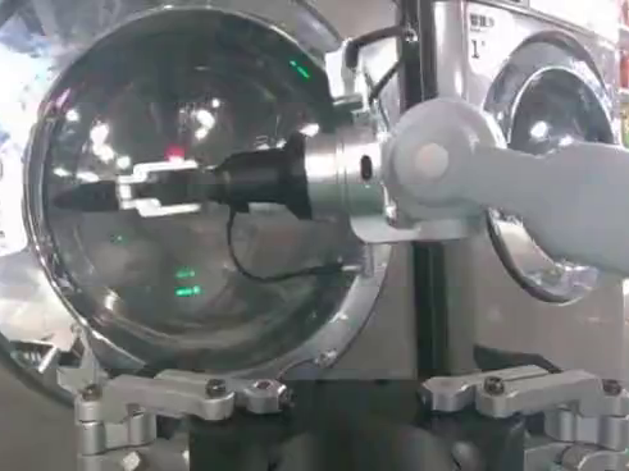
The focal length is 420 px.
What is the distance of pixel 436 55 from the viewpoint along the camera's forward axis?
28.83 inches

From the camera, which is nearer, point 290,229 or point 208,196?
point 208,196

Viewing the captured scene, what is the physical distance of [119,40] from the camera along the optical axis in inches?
17.66

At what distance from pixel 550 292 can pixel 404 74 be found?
52.0cm

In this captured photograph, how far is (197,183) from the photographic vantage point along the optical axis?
12.20 inches

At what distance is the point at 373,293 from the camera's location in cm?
59.6

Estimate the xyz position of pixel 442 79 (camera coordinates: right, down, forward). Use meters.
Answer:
(0.223, -0.271, 0.734)

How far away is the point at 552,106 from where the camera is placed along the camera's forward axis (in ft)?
2.865

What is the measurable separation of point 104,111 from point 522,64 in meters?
0.727

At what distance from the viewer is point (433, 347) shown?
0.791 meters

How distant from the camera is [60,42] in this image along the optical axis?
1.401 ft

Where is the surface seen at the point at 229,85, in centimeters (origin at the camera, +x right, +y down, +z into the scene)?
(-10.6, -18.9, 53.1)

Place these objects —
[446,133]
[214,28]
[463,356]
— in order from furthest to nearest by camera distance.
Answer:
[463,356]
[214,28]
[446,133]

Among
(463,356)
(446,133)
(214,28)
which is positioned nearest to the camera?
(446,133)

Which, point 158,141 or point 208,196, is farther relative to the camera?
point 158,141

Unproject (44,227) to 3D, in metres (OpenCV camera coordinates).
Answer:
(-0.283, -0.009, 0.440)

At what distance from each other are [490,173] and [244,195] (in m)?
0.173

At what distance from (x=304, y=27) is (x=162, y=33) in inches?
7.66

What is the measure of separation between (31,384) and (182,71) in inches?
14.99

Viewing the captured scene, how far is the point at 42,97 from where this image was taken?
0.424 m

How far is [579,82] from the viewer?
870 mm

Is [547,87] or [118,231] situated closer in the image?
[118,231]

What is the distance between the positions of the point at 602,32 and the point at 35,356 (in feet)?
3.899
